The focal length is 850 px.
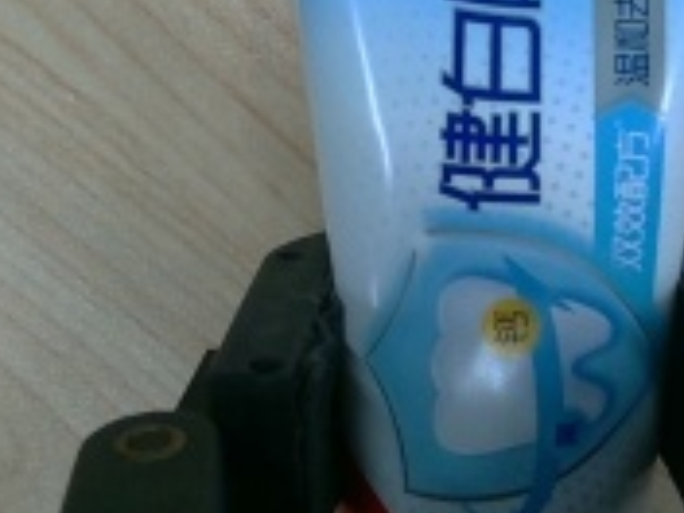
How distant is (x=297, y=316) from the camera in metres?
0.077

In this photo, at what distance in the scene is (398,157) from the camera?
0.243 feet

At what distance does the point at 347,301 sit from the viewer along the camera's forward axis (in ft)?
0.254

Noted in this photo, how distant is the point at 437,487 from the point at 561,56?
4.5 centimetres

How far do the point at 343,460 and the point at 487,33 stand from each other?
42 mm

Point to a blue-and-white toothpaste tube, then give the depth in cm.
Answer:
(503, 71), 7.9 cm

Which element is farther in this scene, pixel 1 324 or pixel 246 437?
pixel 1 324

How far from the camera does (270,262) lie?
0.291ft

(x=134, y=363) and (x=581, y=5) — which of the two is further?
(x=134, y=363)

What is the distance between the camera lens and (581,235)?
0.239 ft

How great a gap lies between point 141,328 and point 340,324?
1.79 inches

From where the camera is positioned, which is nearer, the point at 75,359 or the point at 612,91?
the point at 612,91

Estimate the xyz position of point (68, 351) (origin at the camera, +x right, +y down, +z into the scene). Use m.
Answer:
(-0.036, 0.013, 0.117)

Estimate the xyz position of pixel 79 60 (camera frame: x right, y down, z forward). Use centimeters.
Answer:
(-3.3, -2.5, 11.1)

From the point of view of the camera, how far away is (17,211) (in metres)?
0.115

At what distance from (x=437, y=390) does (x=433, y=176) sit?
1.9 centimetres

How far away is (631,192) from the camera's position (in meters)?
0.079

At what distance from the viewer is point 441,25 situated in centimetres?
7.3
